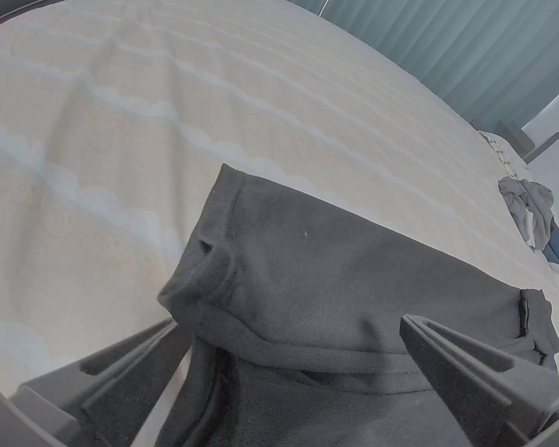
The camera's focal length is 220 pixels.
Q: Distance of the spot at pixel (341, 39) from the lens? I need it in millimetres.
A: I'd estimate 600 mm.
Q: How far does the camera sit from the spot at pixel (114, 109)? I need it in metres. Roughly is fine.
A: About 0.12 m.
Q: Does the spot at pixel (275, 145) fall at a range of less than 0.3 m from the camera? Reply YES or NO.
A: YES
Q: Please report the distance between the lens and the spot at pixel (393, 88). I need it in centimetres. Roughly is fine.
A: Depth: 46 cm.
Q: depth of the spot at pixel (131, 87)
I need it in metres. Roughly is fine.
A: The spot at pixel (131, 87) sits about 0.14 m away.
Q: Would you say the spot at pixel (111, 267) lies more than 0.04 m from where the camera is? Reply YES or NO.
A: YES
